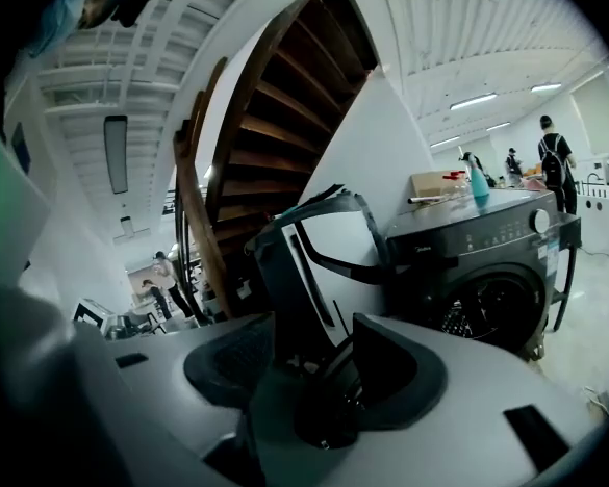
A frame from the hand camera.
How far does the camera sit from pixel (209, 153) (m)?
Roughly 1.26 metres.
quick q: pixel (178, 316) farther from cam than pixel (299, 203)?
yep
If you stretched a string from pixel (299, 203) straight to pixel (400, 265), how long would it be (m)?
~1.84 metres
